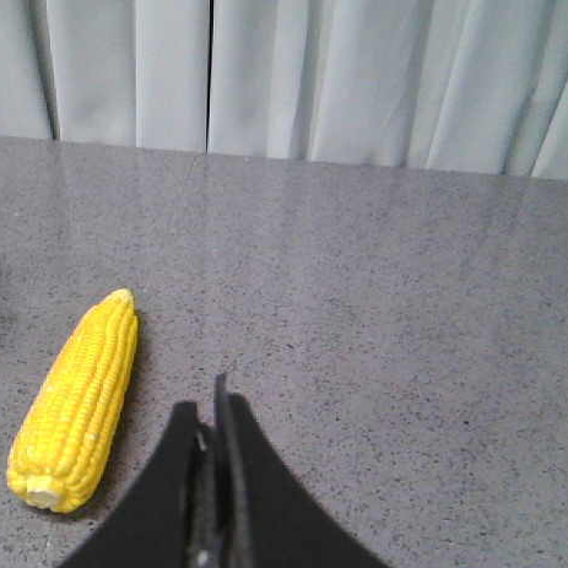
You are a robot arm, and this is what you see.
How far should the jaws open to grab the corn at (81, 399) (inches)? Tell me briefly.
A gripper closing on the corn at (81, 399) needs an opening of about 1.9 inches.

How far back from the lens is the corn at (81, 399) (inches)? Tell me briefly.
The depth of the corn at (81, 399) is 13.5 inches.

